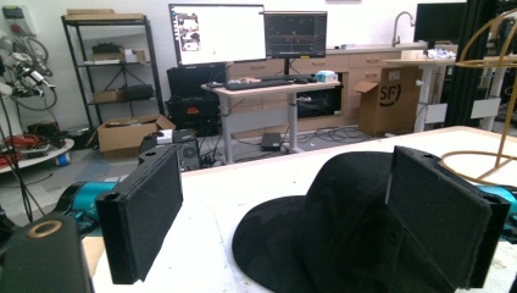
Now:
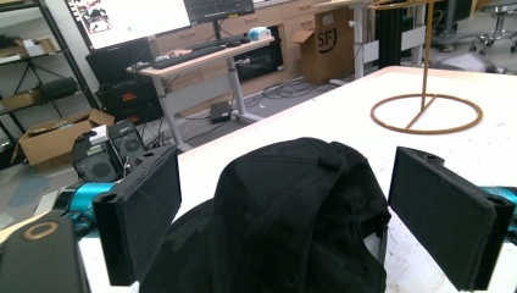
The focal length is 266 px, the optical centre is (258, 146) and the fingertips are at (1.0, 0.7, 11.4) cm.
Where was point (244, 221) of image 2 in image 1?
[351, 196]
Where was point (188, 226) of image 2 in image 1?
[272, 209]
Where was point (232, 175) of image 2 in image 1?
[340, 162]
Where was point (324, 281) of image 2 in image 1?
[408, 260]
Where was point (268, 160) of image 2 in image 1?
[371, 157]
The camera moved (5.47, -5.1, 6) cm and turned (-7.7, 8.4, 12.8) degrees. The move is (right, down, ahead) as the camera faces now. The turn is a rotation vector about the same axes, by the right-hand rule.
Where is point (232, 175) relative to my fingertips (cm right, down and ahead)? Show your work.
Match in image 1: (340, 162)
Lens distortion: small
Corrected for the turn = (340, 162) rotated by (7.7, -8.4, -12.8) degrees = (297, 113)
Shift in x = 297 - 232 = 65 px
Pixels from centre = 297 - 258 = 39 px
Depth = (focal length · move right - pixels from centre · move ahead) / shift = (266 · 5.47 - 39 · 6) / 65 = (1455.02 - 234) / 65 = 1221.02 / 65 = 18.8 cm
Right of the camera = (x - centre x) · depth / focal length = (232 - 258) · 18.8 / 266 = -1.8 cm
Down from the camera = (y - centre y) · depth / focal length = (175 - 146) · 18.8 / 266 = 2.0 cm
From the fingertips = (right, down, depth) - fingertips = (-1.8, 2.0, 18.8) - (1.0, 0.7, 11.4) = (-2.8, 1.3, 7.4) cm
Between the fingers? no
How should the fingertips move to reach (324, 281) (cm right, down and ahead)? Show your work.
Match in image 1: (408, 260)
Lens distortion: small
Corrected for the turn = (408, 260) rotated by (7.7, -8.4, -12.8) degrees = (371, 186)
Shift in y = 186 - 281 = -95 px
Pixels from centre = 186 - 146 = 40 px
Depth = (focal length · move down - pixels from centre · move ahead) / shift = (266 · (-5.1) - 40 · 6) / (-95) = (-1356.6 - 240) / (-95) = -1596.6 / (-95) = 16.8 cm
Right of the camera = (x - centre x) · depth / focal length = (324 - 258) · 16.8 / 266 = 4.2 cm
Down from the camera = (y - centre y) · depth / focal length = (281 - 146) · 16.8 / 266 = 8.5 cm
From the fingertips = (right, down, depth) - fingertips = (4.2, 8.5, 16.8) - (1.0, 0.7, 11.4) = (3.2, 7.8, 5.4) cm
Between the fingers? no
